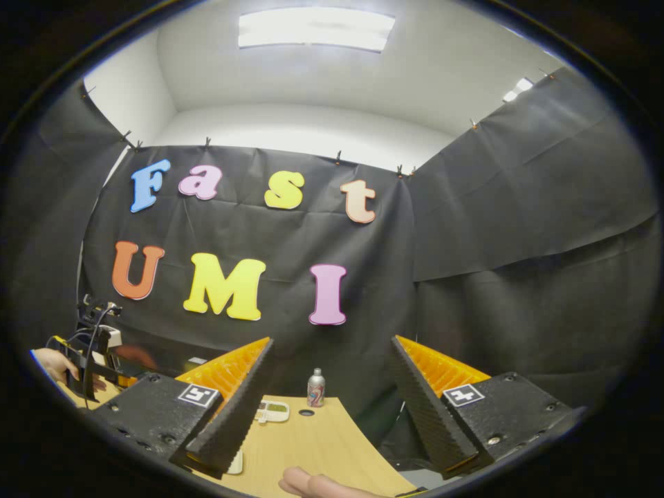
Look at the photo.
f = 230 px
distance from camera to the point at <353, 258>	40.1 inches
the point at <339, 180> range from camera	46.5 inches
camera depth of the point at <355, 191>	45.6 inches
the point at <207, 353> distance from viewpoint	29.0 inches
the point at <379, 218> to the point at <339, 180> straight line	13.1 inches
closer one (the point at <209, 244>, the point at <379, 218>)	the point at <209, 244>
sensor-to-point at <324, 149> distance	49.6 inches
